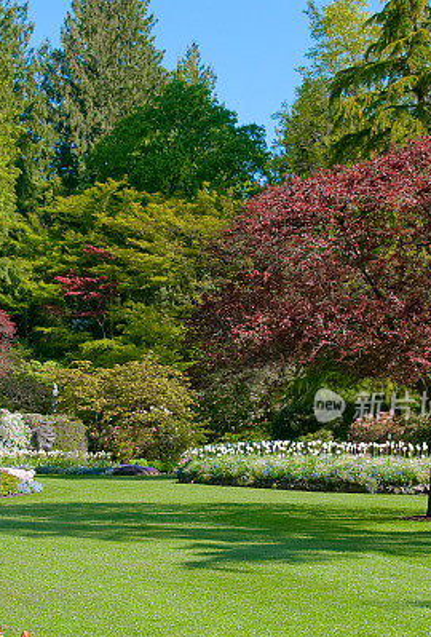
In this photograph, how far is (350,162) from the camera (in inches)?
917

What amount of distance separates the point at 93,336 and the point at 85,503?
775 inches

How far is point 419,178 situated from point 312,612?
6327 mm

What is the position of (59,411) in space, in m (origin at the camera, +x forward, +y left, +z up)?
(25.27, 4.40, -2.62)

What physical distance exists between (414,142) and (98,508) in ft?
22.1

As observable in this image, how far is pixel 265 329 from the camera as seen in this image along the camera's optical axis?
11.2 metres

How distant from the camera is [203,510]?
13.3 meters

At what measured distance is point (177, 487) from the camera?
16.7m

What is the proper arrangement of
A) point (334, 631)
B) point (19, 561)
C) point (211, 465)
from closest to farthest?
point (334, 631)
point (19, 561)
point (211, 465)

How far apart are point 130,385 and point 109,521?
1121 centimetres

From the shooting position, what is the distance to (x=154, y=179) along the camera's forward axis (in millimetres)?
33409

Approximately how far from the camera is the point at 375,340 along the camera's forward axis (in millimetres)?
11284

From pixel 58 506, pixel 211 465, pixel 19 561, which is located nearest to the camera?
pixel 19 561

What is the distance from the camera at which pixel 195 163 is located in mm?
33116

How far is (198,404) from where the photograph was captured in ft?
81.3

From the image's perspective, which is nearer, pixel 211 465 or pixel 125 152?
pixel 211 465

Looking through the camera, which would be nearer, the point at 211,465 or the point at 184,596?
the point at 184,596

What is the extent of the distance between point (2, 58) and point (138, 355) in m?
15.9

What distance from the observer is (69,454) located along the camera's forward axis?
2206 cm

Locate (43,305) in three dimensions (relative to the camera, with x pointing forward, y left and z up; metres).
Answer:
(33.52, 6.39, 0.47)

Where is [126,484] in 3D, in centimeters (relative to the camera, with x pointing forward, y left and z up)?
(1754, 174, -327)

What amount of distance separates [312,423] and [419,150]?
12.5 metres

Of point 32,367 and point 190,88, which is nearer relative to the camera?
point 32,367
